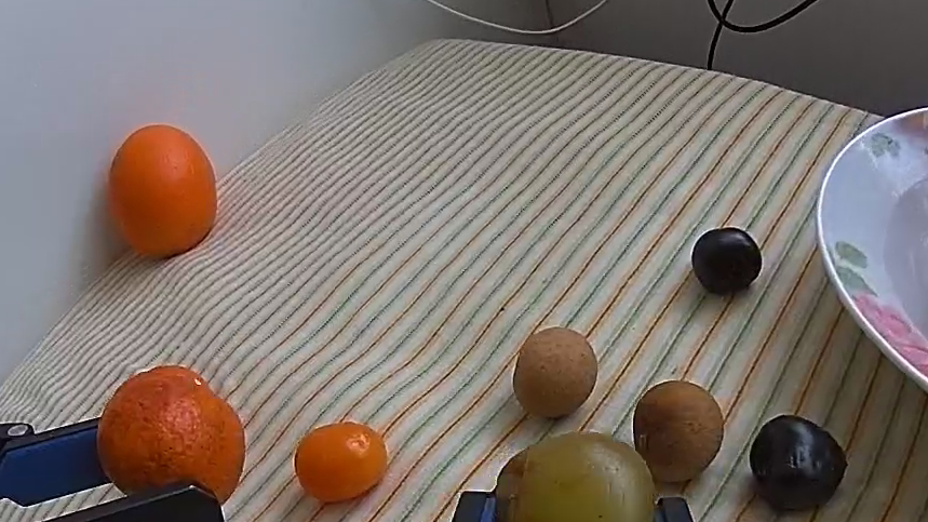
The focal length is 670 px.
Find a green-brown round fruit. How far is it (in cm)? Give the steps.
Location: (574, 505)
Edges: (496, 516), (653, 516)
Span in pixels = 653 - 496 = 157 px
True span ~ 2.7 cm
Depth = focal length * true span / span in pixels = 670 * 2.7 / 157 = 11.5 cm
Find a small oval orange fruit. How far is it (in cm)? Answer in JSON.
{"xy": [166, 427], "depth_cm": 13.2}
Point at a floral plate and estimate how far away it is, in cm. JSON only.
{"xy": [886, 222], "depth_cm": 21.1}
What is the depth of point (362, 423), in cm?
21.5
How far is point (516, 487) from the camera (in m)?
0.115
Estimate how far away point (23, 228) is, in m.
0.282
